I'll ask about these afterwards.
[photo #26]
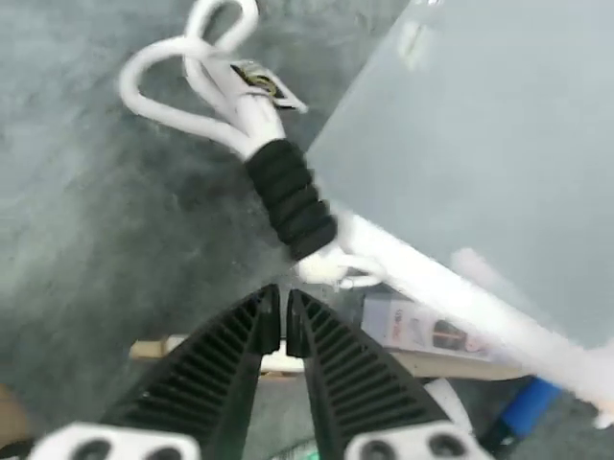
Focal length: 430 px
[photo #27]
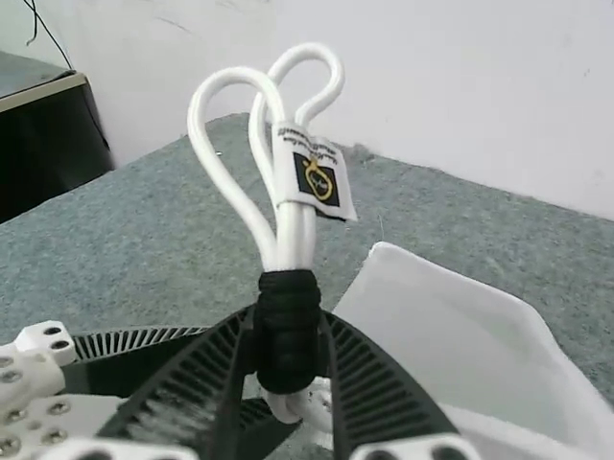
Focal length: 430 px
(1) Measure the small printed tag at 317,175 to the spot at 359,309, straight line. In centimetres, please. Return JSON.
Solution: {"estimate_cm": 28.0}
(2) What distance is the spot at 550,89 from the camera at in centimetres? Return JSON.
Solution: {"estimate_cm": 49.2}
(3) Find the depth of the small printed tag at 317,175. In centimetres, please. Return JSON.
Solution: {"estimate_cm": 13.8}
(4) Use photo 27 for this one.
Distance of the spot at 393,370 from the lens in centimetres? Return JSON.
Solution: {"estimate_cm": 9.9}
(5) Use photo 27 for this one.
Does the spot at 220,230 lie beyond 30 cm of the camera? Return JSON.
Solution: {"estimate": true}
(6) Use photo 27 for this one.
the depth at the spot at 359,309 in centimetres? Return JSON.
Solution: {"estimate_cm": 40.0}
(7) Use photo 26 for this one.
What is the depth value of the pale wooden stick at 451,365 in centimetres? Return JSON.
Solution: {"estimate_cm": 15.6}
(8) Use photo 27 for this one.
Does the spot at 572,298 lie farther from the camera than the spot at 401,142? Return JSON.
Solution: {"estimate": false}
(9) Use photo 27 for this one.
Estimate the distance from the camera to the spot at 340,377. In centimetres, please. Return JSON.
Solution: {"estimate_cm": 9.9}
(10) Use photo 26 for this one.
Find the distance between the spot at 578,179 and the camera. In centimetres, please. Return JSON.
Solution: {"estimate_cm": 16.7}
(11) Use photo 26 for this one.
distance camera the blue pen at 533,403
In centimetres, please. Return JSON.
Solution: {"estimate_cm": 15.8}
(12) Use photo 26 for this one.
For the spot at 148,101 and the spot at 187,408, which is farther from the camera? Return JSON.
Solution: {"estimate": "spot at 148,101"}
